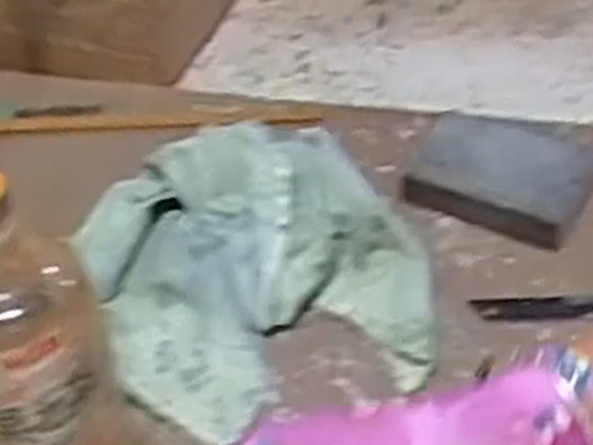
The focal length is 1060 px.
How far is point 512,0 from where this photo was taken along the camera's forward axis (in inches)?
32.26

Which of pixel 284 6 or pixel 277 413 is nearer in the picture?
pixel 277 413

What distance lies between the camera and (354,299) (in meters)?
0.589

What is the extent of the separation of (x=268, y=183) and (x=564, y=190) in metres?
0.171

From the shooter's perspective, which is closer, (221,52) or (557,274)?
(557,274)

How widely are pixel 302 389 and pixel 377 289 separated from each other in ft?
0.244

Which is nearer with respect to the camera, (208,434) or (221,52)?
(208,434)

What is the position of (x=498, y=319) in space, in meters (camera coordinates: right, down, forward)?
(0.109, 0.053, 0.587)

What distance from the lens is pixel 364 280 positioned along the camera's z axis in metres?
0.596

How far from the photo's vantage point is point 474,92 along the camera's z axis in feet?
2.403

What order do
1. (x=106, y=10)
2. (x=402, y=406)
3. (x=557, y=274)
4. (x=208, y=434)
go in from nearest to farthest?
(x=402, y=406) < (x=208, y=434) < (x=557, y=274) < (x=106, y=10)

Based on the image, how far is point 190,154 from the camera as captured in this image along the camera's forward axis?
0.608m

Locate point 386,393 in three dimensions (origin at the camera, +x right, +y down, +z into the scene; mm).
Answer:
(46, 89, 560)

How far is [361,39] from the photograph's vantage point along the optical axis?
0.792 meters

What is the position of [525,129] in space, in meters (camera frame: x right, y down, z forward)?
(0.145, -0.059, 0.685)

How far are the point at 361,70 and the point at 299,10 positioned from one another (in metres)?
0.096

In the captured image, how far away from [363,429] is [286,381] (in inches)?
8.32

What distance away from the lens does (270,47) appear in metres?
0.799

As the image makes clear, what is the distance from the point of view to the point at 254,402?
55.2 centimetres

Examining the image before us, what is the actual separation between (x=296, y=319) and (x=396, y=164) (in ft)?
0.446

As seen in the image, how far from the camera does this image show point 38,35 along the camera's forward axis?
76.9cm

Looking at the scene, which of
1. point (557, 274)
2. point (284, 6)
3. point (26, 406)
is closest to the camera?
point (26, 406)

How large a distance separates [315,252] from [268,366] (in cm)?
6.8
